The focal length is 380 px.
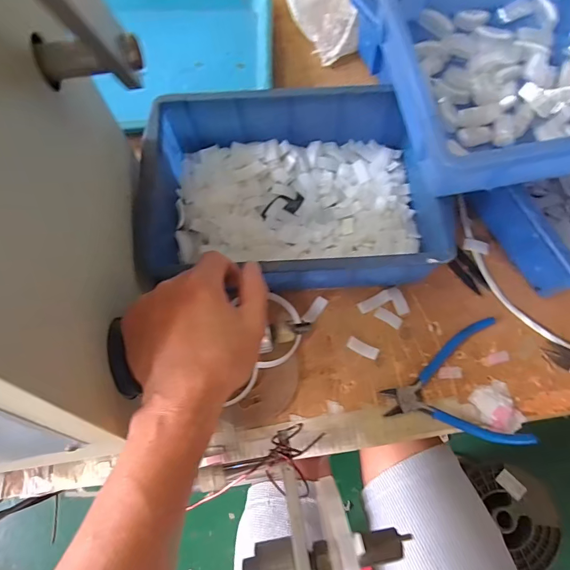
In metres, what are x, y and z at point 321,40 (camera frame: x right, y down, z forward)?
(0.049, -0.312, 0.539)

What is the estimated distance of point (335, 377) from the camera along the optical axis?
0.39m

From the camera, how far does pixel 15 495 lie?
0.36m

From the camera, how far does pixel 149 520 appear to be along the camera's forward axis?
0.20 meters

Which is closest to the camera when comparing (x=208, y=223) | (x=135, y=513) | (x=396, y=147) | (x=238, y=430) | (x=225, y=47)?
(x=135, y=513)

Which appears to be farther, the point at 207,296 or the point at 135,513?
the point at 207,296

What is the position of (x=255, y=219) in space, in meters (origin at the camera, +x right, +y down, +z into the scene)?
(-0.031, -0.066, 0.427)

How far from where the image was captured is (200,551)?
93.8 cm

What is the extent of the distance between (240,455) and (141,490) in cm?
17.3

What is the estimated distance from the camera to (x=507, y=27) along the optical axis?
0.43 meters

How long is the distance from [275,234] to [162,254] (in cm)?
11.9

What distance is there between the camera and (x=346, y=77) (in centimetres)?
53.5

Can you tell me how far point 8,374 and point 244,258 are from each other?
263 mm

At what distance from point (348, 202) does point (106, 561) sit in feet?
1.29

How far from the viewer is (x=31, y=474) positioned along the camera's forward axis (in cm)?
36.2

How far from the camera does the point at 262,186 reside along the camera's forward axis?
46.5cm

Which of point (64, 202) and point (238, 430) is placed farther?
point (238, 430)

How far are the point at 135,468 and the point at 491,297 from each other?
386mm

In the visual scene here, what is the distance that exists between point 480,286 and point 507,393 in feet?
0.39

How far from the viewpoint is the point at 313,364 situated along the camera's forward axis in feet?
1.30

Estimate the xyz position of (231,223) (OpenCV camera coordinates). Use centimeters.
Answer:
(-5.7, -6.1, 41.9)

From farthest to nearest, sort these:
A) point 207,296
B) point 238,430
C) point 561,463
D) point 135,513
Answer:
point 561,463, point 238,430, point 207,296, point 135,513

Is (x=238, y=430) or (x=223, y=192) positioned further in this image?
(x=223, y=192)
